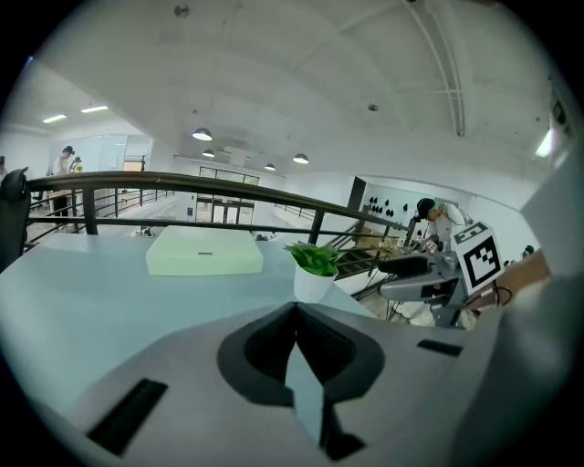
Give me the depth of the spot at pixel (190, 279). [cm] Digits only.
29.7
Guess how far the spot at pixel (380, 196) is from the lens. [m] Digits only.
4.771
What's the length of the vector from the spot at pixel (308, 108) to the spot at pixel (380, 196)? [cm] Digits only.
403.1
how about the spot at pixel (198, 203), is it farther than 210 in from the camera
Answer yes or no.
Yes.
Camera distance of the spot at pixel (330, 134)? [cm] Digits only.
390.7
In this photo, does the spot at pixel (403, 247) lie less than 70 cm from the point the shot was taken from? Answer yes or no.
No.
